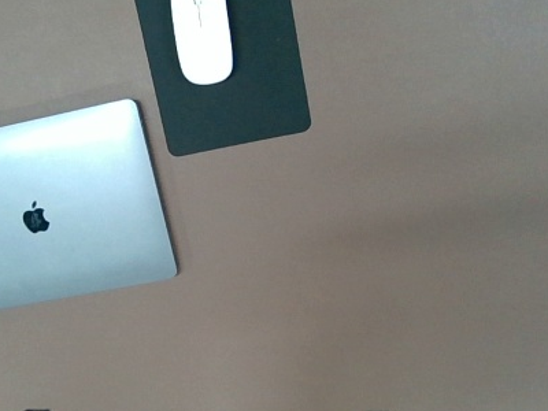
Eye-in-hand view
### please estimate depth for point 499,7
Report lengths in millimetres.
About 587 millimetres.

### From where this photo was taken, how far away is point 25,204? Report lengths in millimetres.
About 608 millimetres.

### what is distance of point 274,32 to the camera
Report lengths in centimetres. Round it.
About 59 centimetres.

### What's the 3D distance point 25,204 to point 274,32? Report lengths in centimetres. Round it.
About 35 centimetres.

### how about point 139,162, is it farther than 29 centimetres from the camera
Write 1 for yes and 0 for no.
1

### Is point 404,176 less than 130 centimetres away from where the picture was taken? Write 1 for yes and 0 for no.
1

